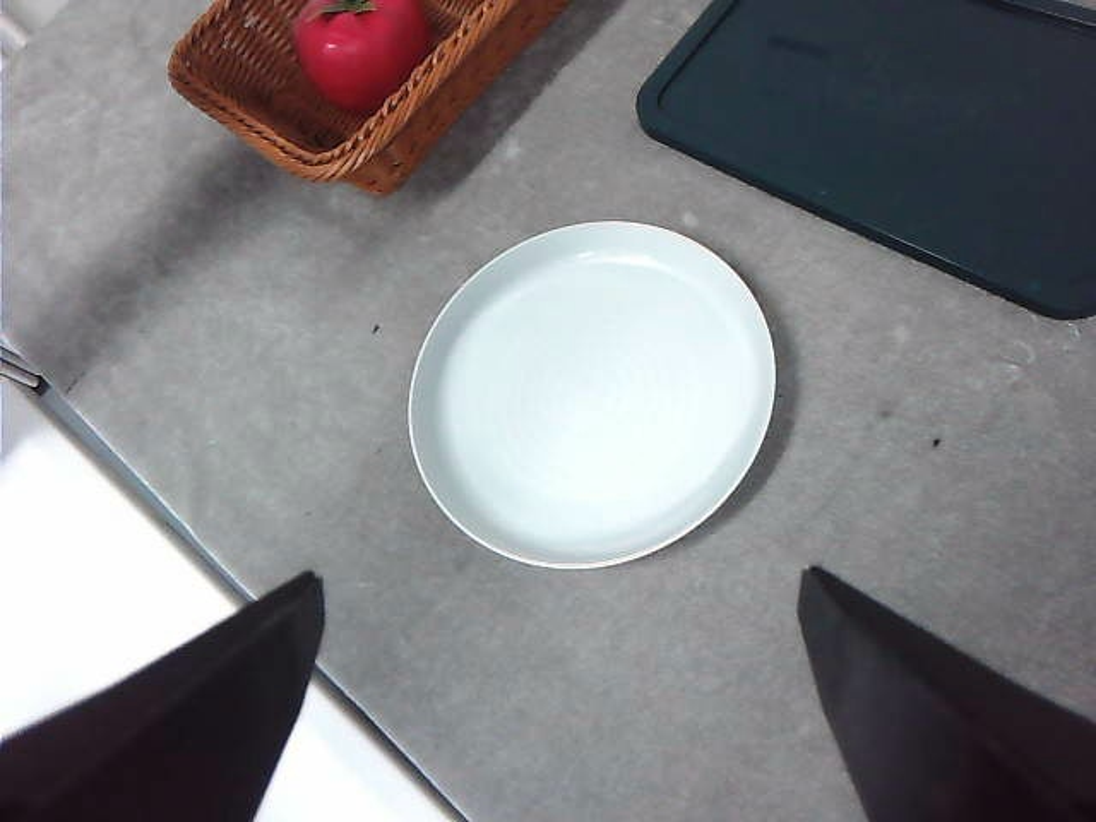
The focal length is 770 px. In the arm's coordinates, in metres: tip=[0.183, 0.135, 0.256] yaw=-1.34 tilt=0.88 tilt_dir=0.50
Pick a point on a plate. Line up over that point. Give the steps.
Plate: at (591, 391)
Going straight down, the gripper lands at: (729, 722)
Offset right in the image: about -0.054 m
Offset up in the image: about 0.155 m
Image right, in the arm's axes = (cos(yaw), sin(yaw)) = (cos(-1.34), sin(-1.34)) = (0.229, -0.973)
Image up, in the arm's axes = (-sin(yaw), cos(yaw)) = (0.973, 0.229)
Move = offset right * image right + offset up * image up = -0.054 * (0.229, -0.973) + 0.155 * (0.973, 0.229) = (0.138, 0.088) m
Target = tip + move = (0.183, 0.135) + (0.138, 0.088) = (0.321, 0.223) m
Distance to move = sqrt(0.138^2 + 0.088^2) = 0.164 m
Already lined up (within 0.02 m)? 0.164 >= 0.02, so no
